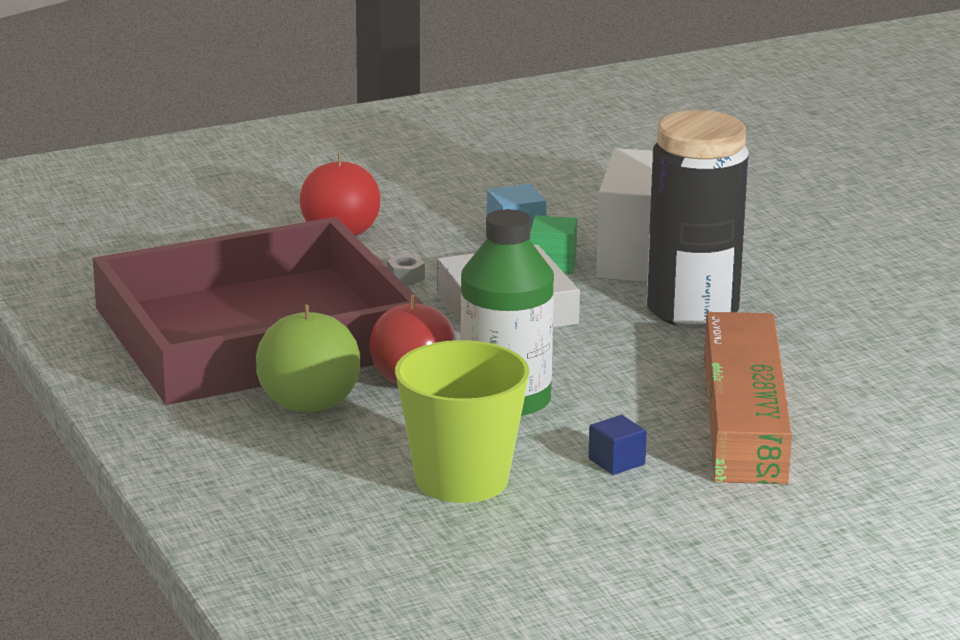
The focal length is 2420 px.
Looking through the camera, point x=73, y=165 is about 2.06 meters away.
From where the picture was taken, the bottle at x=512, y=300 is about 1.61 meters away.
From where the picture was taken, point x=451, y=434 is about 1.51 meters away.
